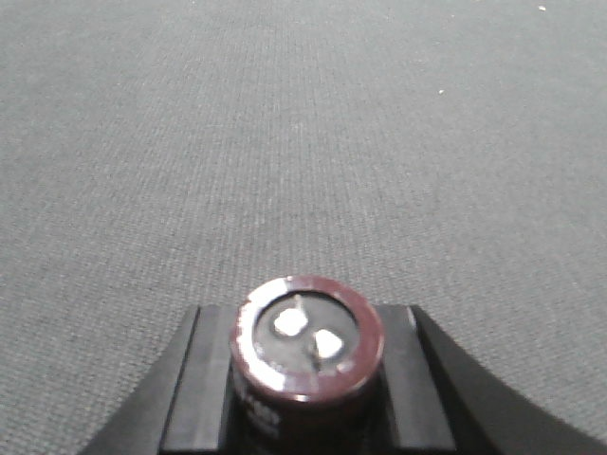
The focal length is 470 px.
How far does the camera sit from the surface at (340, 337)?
It's about 3.3 in away.
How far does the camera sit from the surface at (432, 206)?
It's about 7.5 in away.
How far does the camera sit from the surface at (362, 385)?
It's about 3.1 in away.
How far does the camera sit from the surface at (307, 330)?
It's about 3.3 in away.
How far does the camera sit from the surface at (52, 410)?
It's about 4.2 in away.
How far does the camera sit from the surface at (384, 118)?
It's about 9.6 in away.
